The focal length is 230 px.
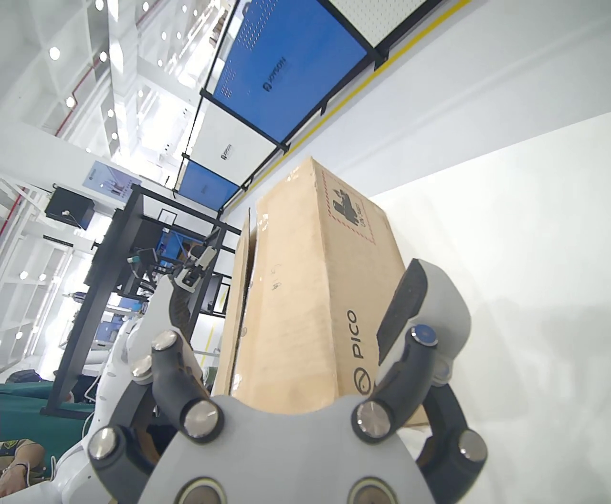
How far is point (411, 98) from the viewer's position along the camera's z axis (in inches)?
56.60

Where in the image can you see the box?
(306, 267)

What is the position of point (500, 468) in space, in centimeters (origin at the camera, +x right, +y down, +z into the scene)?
(17.3, 18.7, 18.4)

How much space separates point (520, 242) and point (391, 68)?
2140 mm

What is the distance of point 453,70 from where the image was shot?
1.225 meters

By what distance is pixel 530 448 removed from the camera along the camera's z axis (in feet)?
0.571

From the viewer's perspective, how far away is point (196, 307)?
0.886m

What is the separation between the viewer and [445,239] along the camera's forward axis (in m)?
0.296

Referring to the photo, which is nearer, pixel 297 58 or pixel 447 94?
pixel 447 94

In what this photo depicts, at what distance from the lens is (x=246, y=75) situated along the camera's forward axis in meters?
2.284

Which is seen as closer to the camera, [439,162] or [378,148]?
[439,162]

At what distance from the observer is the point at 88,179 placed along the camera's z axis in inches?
104.59

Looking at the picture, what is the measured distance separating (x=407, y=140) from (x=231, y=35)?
6.250 ft

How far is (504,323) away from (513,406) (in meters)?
0.073

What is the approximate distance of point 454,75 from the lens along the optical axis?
3.959 feet

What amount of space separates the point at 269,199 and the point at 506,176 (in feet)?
1.000

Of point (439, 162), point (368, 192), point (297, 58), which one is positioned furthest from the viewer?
point (297, 58)

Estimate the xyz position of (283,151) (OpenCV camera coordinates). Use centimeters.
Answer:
(-27.3, -138.3, 312.4)
